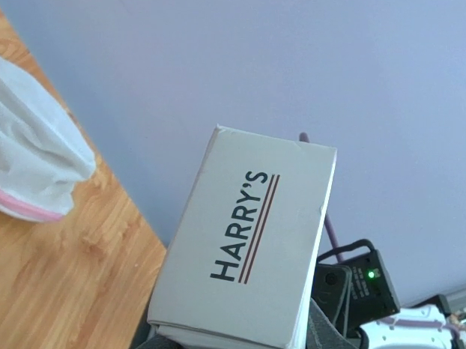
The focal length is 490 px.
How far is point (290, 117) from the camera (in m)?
0.737
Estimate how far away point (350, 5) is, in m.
0.652
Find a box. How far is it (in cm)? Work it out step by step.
Pixel: (234, 280)
Edge pixels: (152, 293), (307, 317)
Apparent span = sqrt((307 - 152)^2 + (317 - 293)^2) = 157 px
True span: about 3.2 cm
Depth = focal length * true span / apparent span = 490 * 3.2 / 157 = 10.0 cm
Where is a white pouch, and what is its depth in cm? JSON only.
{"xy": [18, 149], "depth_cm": 46.5}
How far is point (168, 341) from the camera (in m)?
0.102
